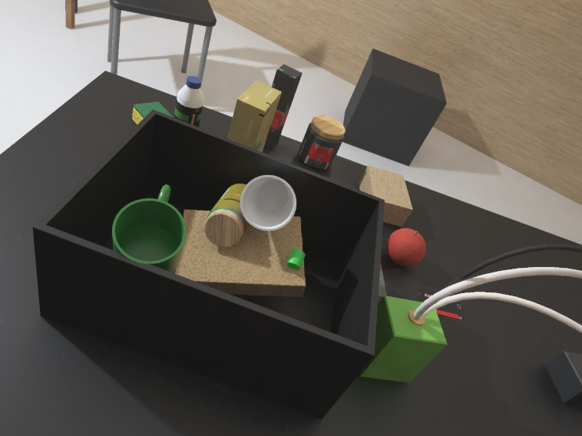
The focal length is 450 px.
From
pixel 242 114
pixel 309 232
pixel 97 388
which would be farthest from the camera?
pixel 242 114

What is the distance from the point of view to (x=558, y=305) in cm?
96.1

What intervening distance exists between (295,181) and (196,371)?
0.325 metres

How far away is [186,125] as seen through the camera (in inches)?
28.10

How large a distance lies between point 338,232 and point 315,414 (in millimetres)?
301

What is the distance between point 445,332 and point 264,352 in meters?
0.403

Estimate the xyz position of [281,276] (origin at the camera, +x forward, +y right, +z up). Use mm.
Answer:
(650, -14, -84)

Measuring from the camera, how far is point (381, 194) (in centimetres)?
95.9

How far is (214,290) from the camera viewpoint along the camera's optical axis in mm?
501

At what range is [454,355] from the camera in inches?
30.33

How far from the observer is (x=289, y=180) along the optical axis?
2.420 feet

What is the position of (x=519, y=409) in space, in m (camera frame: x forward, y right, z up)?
(0.731, 0.368, -0.309)

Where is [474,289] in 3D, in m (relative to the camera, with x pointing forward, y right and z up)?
(0.913, 0.371, -0.145)

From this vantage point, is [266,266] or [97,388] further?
[266,266]

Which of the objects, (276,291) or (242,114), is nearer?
(276,291)

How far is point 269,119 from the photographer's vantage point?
91.5 cm

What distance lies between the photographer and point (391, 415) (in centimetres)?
65.2

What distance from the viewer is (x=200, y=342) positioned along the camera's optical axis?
0.558 metres

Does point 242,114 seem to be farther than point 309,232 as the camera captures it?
Yes

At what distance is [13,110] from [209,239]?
1625mm

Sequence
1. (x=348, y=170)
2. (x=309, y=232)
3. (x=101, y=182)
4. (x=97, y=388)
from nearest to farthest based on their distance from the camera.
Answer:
(x=97, y=388) → (x=101, y=182) → (x=309, y=232) → (x=348, y=170)

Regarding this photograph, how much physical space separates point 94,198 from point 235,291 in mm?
229

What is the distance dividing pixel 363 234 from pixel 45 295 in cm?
47.1
